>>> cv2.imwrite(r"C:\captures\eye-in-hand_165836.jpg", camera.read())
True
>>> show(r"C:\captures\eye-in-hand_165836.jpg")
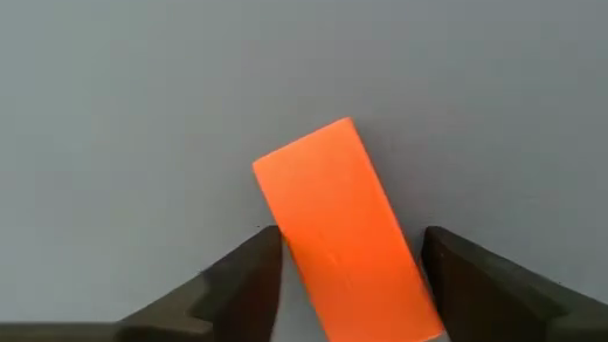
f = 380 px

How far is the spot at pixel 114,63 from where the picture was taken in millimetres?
Approximately 118 millimeters.
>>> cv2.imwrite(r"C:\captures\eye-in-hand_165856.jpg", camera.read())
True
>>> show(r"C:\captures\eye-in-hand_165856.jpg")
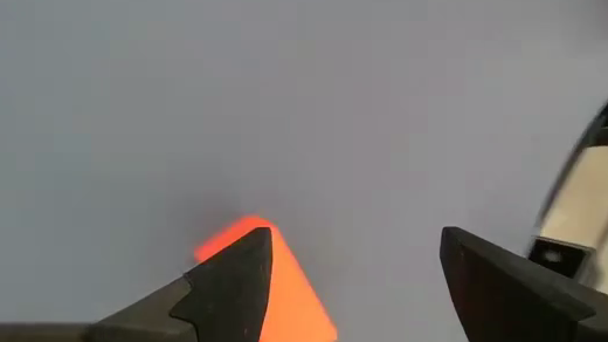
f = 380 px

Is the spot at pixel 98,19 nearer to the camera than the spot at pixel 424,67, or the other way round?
The spot at pixel 98,19.
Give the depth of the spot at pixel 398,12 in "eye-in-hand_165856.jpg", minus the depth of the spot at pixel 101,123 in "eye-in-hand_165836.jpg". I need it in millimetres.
96 millimeters.
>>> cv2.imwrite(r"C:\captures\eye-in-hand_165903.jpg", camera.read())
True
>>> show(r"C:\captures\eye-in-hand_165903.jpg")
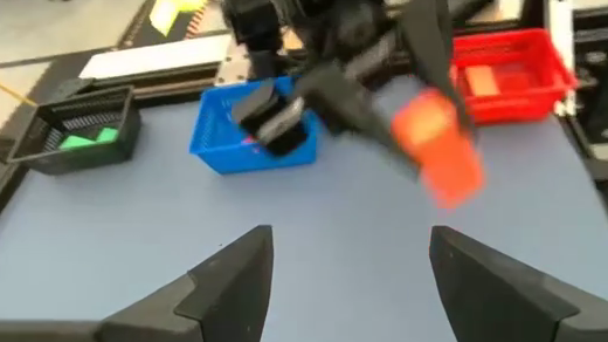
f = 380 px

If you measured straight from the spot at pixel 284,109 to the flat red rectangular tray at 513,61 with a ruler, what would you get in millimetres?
Approximately 369 millimeters.
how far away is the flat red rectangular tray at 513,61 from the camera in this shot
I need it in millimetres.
Approximately 475 millimeters.
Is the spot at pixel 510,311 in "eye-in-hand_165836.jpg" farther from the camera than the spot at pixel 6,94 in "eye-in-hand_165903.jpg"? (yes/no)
No.
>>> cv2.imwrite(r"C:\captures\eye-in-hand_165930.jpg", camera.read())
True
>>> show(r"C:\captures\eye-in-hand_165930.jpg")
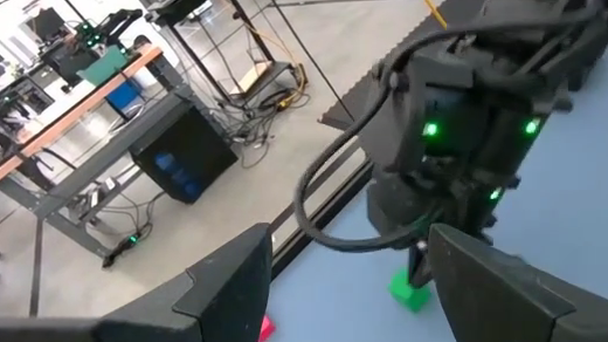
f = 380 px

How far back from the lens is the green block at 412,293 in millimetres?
Approximately 389 millimeters.
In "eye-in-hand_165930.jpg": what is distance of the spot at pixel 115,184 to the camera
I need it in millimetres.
Approximately 2777 millimeters.
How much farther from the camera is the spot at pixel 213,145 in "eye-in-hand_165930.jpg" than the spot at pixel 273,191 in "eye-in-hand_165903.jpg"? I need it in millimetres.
2076 millimeters.
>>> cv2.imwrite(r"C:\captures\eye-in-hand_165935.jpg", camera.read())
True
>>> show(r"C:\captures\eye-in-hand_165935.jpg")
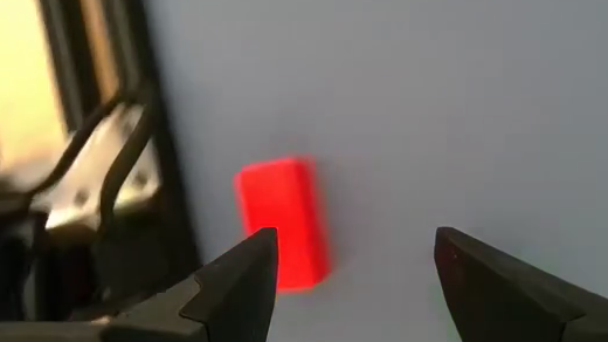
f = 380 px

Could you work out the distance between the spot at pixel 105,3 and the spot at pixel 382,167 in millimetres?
Approximately 197 millimeters.
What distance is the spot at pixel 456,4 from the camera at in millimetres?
Approximately 153 millimeters.
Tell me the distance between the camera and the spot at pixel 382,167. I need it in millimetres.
Approximately 169 millimeters.
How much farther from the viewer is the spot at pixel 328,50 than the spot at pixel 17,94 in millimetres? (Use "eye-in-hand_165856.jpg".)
Approximately 61 millimeters.
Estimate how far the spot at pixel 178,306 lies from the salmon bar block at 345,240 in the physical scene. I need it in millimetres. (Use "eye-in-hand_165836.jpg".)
Approximately 44 millimeters.
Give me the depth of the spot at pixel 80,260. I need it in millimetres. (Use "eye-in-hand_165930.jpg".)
Approximately 2808 millimeters.
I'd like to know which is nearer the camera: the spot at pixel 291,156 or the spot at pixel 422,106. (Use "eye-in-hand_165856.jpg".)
The spot at pixel 291,156.
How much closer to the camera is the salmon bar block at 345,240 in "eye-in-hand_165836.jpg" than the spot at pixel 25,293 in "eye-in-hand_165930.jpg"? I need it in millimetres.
2816 millimeters.
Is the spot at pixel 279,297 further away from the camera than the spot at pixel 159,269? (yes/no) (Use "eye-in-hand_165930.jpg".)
No.
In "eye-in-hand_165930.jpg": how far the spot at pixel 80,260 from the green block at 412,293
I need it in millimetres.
Approximately 3029 millimeters.
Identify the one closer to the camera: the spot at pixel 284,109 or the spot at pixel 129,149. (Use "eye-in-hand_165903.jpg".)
The spot at pixel 284,109.
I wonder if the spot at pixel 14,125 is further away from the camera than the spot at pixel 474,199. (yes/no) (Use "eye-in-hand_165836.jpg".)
Yes.
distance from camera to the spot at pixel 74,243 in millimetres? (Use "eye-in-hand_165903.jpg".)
Approximately 464 millimeters.
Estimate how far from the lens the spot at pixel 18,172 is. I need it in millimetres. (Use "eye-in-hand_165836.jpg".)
Approximately 124 millimeters.
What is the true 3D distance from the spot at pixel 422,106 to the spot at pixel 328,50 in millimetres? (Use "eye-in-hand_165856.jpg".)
Approximately 71 millimeters.
